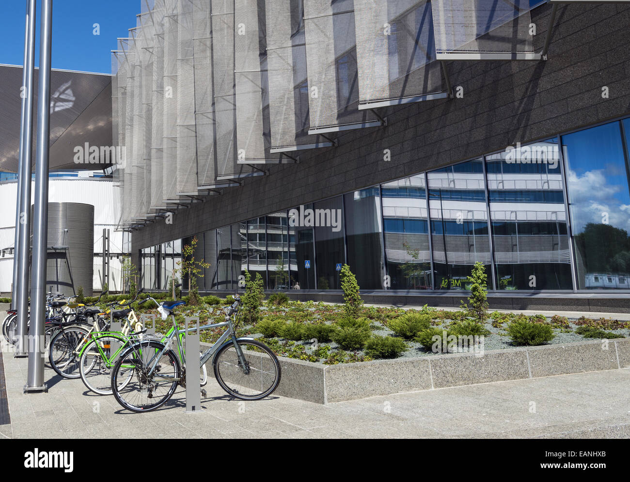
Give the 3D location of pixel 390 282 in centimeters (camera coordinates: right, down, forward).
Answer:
(264, 144, 1833)

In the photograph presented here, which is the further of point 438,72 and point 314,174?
point 314,174

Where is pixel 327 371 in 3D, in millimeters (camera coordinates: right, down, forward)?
(156, 1643, 6629)

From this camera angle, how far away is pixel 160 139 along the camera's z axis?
32.7 m

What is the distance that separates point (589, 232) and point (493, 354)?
680 centimetres

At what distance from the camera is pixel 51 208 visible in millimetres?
45656

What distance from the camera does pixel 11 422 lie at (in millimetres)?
6172

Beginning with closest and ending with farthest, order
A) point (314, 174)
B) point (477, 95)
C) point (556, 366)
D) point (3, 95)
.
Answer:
point (556, 366), point (477, 95), point (314, 174), point (3, 95)

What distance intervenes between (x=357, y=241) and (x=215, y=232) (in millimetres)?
13708

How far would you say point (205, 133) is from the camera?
2648 cm

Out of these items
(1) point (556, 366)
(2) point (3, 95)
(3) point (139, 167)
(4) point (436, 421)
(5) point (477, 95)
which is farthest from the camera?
(2) point (3, 95)

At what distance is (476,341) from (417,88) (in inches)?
346

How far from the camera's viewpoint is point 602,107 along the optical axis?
469 inches

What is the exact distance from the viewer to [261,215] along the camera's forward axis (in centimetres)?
2625

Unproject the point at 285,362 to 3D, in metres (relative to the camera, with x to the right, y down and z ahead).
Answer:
(-0.41, 1.69, 7.30)

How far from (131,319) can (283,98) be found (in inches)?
503

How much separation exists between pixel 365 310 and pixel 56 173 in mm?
64560

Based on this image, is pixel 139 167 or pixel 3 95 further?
pixel 3 95

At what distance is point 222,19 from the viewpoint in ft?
82.3

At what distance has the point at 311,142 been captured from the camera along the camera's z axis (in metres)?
19.9

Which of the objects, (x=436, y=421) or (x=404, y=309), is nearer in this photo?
(x=436, y=421)

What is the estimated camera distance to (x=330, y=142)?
20.2m
